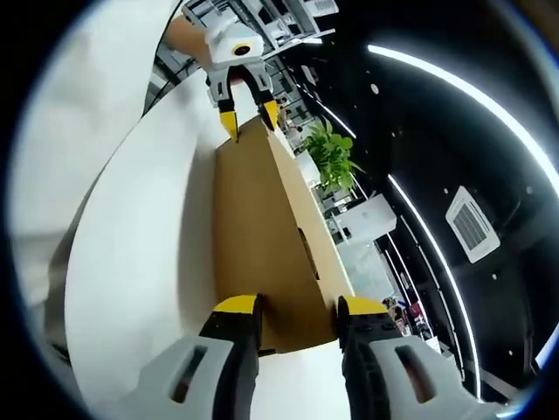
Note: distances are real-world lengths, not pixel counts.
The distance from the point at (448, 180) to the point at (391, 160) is 1.774 metres.
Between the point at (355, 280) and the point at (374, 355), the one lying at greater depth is the point at (355, 280).
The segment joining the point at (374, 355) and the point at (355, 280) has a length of 1.176 metres.
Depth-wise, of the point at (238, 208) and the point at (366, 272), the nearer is the point at (238, 208).
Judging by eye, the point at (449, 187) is 2.142 metres from the camera.
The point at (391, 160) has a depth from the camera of 3.709 metres.
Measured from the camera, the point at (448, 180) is 2.090 metres away.
